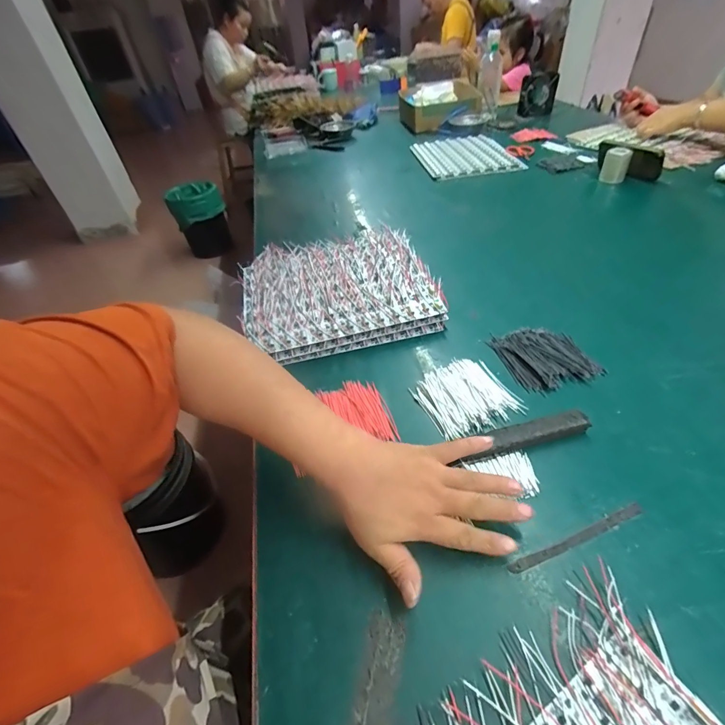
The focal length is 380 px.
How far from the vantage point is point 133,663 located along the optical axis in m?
0.22

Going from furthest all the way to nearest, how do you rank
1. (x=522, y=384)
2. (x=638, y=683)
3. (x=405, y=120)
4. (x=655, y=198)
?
(x=405, y=120)
(x=655, y=198)
(x=522, y=384)
(x=638, y=683)

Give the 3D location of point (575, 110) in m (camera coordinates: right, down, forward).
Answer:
(0.875, -1.038, 1.527)

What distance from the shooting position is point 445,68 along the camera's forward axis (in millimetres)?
2261

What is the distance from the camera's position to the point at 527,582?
313 millimetres

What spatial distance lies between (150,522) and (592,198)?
1.29 meters

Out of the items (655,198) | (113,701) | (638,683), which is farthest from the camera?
(655,198)

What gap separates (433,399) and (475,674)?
0.26 meters

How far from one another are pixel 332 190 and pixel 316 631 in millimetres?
1010

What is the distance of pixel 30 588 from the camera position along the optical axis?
187mm

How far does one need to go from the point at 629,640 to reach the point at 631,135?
1.37m

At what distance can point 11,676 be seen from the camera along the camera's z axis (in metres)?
0.17

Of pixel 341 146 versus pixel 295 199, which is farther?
pixel 341 146

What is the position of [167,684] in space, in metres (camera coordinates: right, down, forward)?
(-0.116, 0.191, 0.230)

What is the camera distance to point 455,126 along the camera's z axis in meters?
1.34

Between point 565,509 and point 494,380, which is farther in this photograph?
point 494,380

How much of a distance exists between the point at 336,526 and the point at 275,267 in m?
0.46

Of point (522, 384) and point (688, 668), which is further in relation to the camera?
point (522, 384)

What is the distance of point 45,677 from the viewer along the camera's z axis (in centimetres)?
18.0

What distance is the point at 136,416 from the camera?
0.955 feet

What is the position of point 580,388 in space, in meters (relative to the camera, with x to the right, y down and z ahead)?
(0.263, 0.030, 0.450)

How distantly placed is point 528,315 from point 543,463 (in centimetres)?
26.5

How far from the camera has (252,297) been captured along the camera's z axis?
61.4cm
